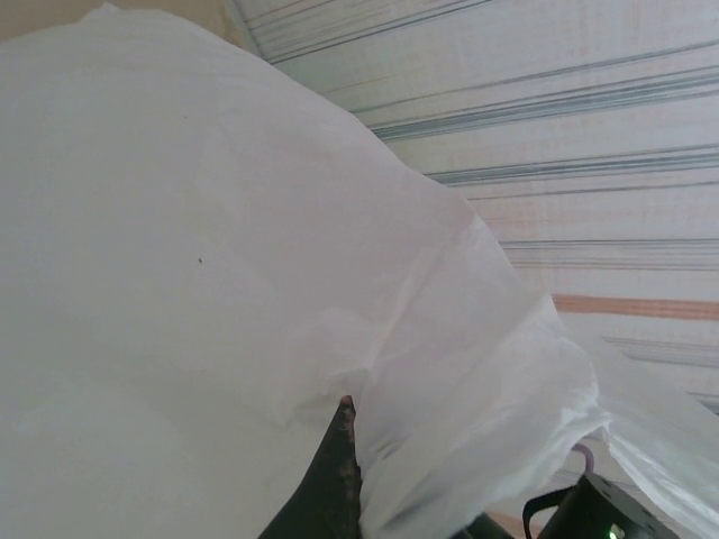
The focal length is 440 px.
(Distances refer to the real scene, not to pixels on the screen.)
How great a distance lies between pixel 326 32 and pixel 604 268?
1.636 feet

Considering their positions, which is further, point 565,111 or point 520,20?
point 565,111

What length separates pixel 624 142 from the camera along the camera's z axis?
19.21 inches

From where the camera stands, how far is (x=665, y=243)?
1.847 ft

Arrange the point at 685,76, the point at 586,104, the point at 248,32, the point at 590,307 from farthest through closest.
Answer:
1. the point at 590,307
2. the point at 248,32
3. the point at 586,104
4. the point at 685,76

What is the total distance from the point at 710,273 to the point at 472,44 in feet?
1.438

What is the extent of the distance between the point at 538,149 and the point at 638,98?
11.2 centimetres

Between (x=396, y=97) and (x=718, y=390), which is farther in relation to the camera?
(x=718, y=390)

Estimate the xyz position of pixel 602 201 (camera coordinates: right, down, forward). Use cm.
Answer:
(31.5, -8.3, 55.3)

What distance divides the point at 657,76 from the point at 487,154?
19.0 cm

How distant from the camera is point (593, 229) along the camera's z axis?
0.587m

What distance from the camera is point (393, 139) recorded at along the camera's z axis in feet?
1.931

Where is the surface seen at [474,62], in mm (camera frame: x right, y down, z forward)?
(132, -225, 478)

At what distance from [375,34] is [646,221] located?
40.8cm

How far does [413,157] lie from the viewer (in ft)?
1.969

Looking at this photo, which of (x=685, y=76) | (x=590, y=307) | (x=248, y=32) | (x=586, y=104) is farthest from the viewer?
(x=590, y=307)

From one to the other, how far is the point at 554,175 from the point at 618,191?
0.078 metres

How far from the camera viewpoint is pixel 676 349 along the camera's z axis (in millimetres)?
695

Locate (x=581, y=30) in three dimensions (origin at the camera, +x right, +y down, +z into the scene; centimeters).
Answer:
(22.1, -23.0, 42.2)

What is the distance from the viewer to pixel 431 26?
464 millimetres

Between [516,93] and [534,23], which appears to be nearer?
[534,23]

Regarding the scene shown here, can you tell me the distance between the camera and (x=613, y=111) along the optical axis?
467 mm

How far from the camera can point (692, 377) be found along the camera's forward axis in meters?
0.728
